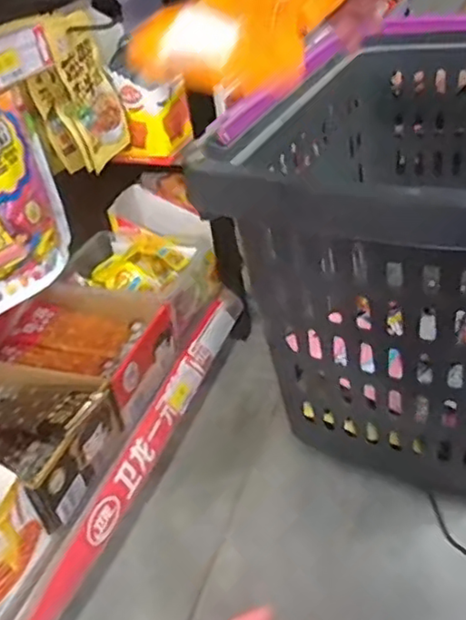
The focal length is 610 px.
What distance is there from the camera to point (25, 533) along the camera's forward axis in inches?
25.41

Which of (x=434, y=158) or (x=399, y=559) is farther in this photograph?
(x=434, y=158)

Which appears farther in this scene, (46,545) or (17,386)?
(17,386)

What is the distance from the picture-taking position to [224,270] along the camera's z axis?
3.371 ft

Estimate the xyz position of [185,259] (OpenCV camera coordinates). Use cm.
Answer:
(-7.1, -7.9, 93.9)

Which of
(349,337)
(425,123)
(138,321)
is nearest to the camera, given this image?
(349,337)

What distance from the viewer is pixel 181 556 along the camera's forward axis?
32.52 inches

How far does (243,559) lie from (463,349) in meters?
0.371

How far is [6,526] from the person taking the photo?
0.617 m

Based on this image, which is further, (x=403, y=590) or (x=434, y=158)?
(x=434, y=158)

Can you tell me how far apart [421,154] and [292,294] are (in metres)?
0.522

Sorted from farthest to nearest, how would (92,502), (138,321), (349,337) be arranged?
(138,321) → (92,502) → (349,337)

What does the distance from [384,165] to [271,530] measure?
2.100ft

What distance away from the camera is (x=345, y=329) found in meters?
0.647

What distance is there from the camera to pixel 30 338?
2.847 feet

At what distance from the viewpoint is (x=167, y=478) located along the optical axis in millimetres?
873

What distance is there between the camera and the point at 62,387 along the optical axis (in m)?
0.741

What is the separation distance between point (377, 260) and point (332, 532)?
1.292 feet

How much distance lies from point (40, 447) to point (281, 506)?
12.01 inches

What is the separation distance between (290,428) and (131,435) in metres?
0.215

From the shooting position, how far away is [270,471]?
0.814 m

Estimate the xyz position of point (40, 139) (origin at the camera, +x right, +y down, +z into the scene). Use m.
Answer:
(-0.234, -0.210, 0.755)

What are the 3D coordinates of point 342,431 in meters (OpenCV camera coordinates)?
(0.140, 0.155, 0.781)
